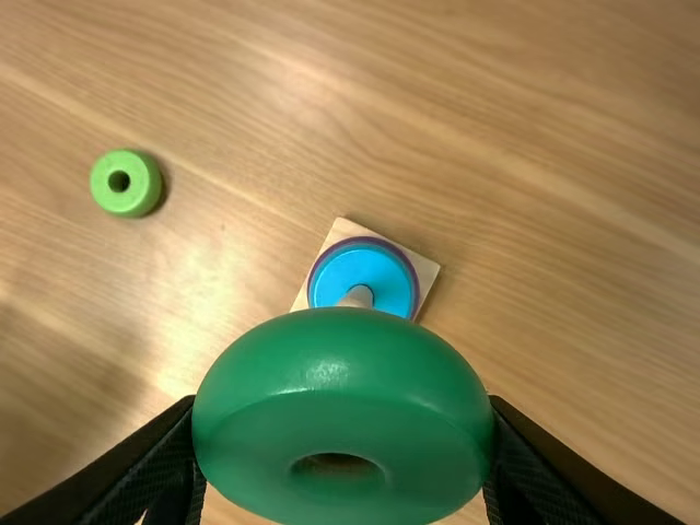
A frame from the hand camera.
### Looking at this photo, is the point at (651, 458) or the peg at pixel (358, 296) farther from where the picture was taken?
The point at (651, 458).

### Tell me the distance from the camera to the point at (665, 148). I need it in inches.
12.3 in.

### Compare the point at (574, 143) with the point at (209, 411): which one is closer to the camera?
The point at (209, 411).

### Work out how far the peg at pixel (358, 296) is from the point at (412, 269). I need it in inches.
3.1 in.

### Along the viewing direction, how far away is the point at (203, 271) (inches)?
13.2 in.

